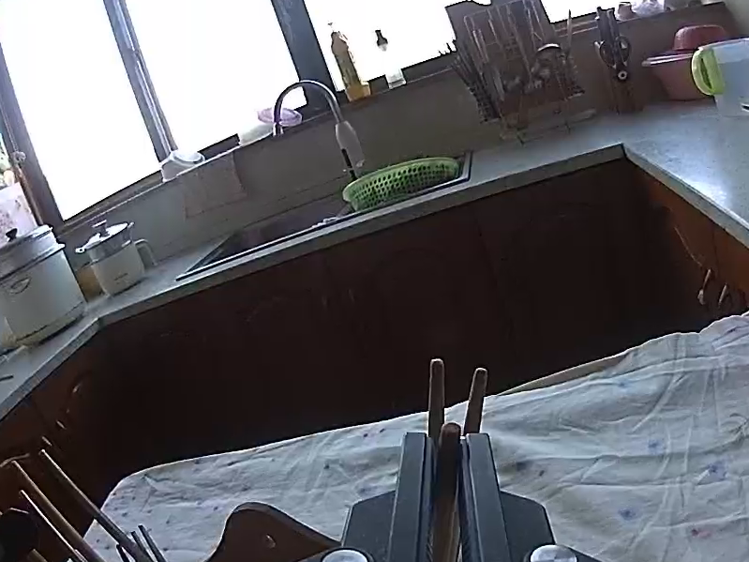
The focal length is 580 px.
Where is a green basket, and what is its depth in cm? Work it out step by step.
Location: (381, 188)
Edge pixels: (345, 200), (458, 162)
Size in pixels = sqrt((458 - 345)^2 + (200 - 162)^2) = 119 px
Physical size ≈ 29.0 cm
Depth = focal length * physical size / size in pixels = 580 * 29.0 / 119 = 141.3 cm
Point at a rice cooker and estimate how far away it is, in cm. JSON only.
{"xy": [32, 277], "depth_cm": 132.7}
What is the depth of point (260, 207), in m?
1.79
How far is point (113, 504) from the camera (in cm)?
57.6
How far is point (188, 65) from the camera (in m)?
1.84
